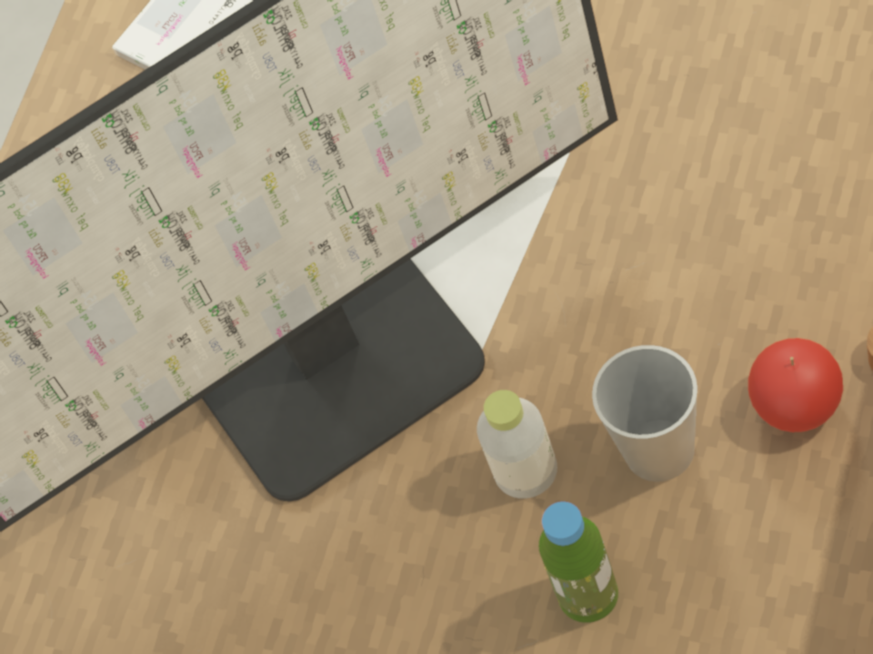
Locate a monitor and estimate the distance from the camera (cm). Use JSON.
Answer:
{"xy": [273, 231], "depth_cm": 184.4}

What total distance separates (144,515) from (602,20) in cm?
61.9

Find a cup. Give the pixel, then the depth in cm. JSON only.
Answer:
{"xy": [649, 406], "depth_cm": 194.8}

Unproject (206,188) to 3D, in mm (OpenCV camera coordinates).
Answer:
(-171, -103, 1760)

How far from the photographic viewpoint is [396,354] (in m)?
2.036

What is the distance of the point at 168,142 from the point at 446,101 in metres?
0.256

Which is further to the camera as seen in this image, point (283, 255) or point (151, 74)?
point (283, 255)

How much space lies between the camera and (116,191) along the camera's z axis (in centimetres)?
170.5

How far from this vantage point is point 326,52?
1726 mm

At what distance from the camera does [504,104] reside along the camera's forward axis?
74.69 inches

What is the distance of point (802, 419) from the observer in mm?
1892

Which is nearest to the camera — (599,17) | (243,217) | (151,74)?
(151,74)

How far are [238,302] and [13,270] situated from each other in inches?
9.27

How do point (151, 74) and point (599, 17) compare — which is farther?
point (599, 17)

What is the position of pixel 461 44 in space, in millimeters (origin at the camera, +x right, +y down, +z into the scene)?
(19, -216, 1811)

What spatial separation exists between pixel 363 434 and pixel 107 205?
1.265ft

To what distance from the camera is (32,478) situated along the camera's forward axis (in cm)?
189.8

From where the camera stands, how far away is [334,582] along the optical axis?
6.407 feet

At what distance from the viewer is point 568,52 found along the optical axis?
1896 millimetres
